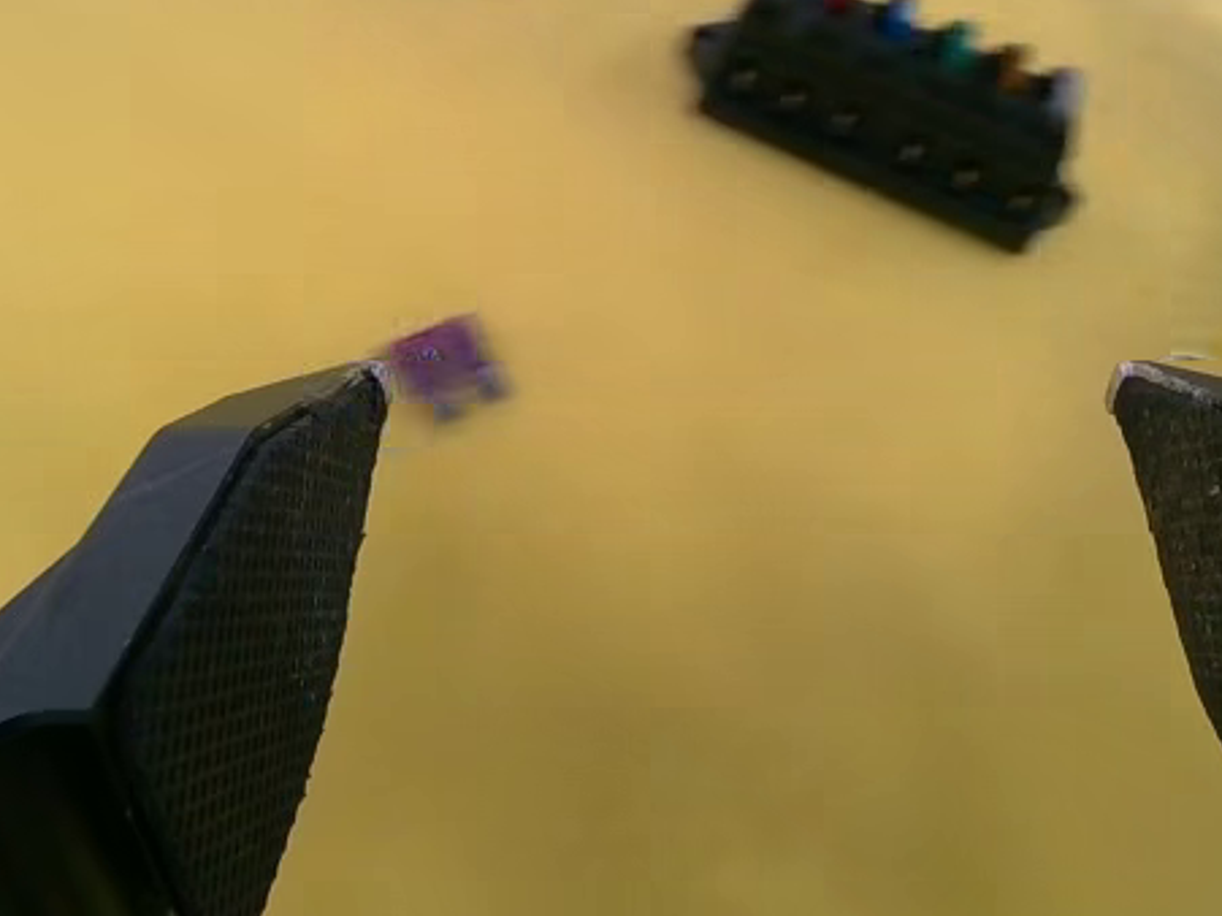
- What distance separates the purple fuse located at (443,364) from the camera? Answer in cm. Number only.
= 21.2
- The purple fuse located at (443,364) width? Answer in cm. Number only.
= 1.7
